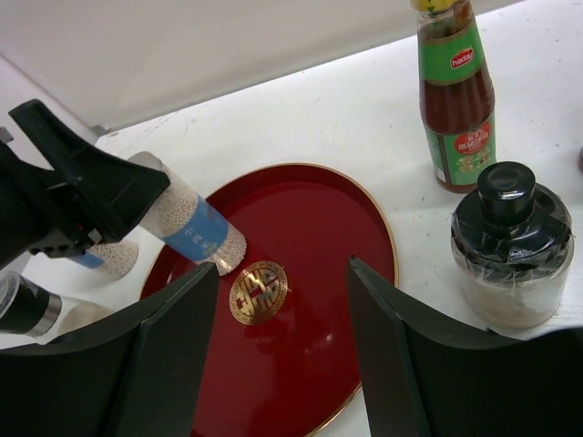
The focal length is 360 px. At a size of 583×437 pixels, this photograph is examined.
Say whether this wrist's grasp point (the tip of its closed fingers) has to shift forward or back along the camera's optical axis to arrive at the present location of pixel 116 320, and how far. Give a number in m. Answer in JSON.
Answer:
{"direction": "back", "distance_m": 0.064}

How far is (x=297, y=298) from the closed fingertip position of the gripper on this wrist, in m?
0.208

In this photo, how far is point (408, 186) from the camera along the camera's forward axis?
1.185ft

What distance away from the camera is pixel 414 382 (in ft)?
0.220

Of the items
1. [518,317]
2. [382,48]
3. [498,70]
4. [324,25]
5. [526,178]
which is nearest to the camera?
[526,178]

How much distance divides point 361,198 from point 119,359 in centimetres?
31.6

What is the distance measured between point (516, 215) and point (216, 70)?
23.22 inches

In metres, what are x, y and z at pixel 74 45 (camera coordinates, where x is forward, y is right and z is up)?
(0.639, -0.395, 0.318)

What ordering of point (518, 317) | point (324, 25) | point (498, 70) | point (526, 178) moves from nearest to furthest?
point (526, 178), point (518, 317), point (498, 70), point (324, 25)

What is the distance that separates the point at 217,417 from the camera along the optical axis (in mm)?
324

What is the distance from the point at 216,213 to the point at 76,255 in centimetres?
14.3

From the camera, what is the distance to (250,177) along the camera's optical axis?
446 millimetres

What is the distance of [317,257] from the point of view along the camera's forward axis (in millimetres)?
364

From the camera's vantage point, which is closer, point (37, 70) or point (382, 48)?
point (382, 48)

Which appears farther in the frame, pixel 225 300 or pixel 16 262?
pixel 16 262

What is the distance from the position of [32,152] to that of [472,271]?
83.9 centimetres

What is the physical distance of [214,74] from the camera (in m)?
0.645

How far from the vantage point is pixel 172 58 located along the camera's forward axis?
0.628 meters

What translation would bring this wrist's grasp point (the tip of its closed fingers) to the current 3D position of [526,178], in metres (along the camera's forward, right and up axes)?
(0.017, 0.114, 0.039)

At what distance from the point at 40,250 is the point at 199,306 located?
0.212 metres

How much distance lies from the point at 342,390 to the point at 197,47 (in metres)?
0.568

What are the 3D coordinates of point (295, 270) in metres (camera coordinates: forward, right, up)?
(0.368, 0.003, -0.050)

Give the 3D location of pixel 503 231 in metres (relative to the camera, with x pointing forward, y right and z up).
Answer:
(0.183, 0.109, -0.005)

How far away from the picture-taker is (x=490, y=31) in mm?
421

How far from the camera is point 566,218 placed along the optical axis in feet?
0.594

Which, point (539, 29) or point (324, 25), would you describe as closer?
point (539, 29)

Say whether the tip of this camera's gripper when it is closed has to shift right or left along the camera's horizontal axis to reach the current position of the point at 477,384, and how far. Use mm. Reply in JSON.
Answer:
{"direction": "right", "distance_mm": 31}
